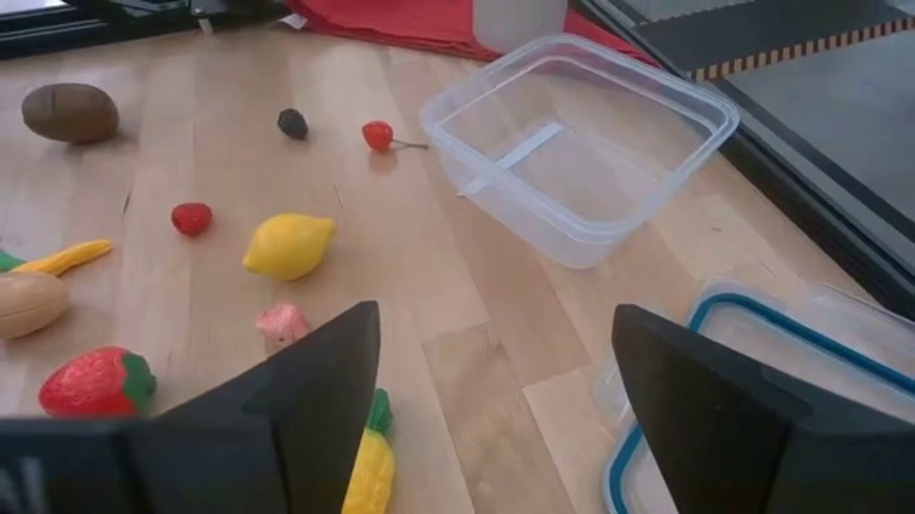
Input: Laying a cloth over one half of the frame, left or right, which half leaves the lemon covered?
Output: Left
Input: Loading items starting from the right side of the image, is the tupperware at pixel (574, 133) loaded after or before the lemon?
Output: Before
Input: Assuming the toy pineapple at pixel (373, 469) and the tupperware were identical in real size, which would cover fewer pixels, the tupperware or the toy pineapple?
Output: The tupperware
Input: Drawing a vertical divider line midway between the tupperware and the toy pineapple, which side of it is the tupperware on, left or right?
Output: Right
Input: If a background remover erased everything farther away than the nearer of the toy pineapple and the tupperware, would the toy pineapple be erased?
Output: No
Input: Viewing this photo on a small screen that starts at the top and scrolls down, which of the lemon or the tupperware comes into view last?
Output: The lemon
